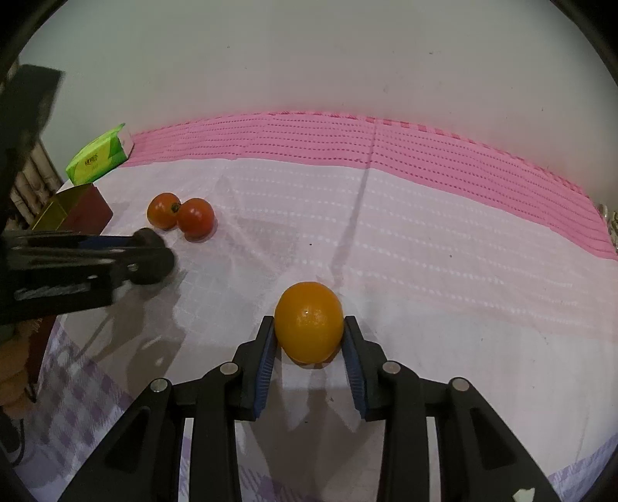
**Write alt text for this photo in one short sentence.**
A black gripper holds a round orange-yellow item above a white cloth with a pink border.

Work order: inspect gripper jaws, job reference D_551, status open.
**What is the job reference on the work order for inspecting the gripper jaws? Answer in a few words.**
D_551

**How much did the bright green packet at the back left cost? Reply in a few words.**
Can't tell from the photo.

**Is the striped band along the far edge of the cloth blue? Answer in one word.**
No

**Looking at this photo, would you say the tomatoes at 164,216 is nearer to the camera than the point at 153,257?**
No

